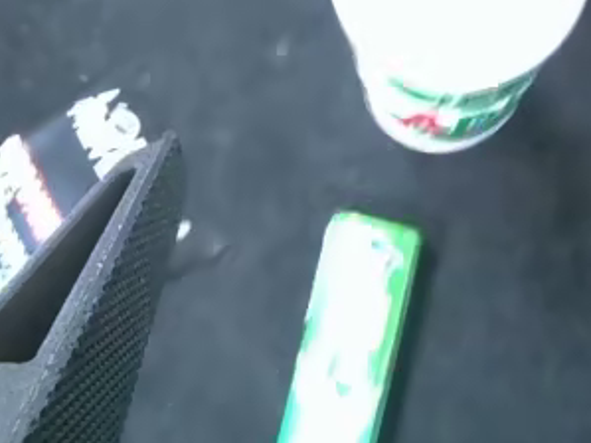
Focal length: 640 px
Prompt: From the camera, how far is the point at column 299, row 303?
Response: 228 mm

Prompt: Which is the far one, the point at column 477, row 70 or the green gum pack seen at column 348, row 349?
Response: the green gum pack seen at column 348, row 349

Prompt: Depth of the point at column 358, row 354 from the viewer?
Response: 205 mm

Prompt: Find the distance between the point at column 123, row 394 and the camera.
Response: 108 mm

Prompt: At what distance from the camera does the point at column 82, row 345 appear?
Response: 96 mm

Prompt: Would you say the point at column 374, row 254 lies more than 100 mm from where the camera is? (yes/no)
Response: yes

